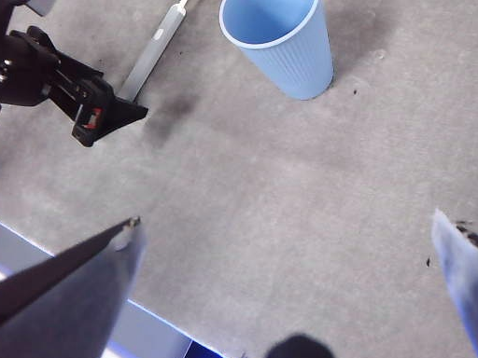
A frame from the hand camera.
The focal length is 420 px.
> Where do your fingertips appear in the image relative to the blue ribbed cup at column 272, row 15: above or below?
below
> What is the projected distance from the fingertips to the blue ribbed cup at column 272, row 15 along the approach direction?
28.4 cm
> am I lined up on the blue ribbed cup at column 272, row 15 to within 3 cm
no
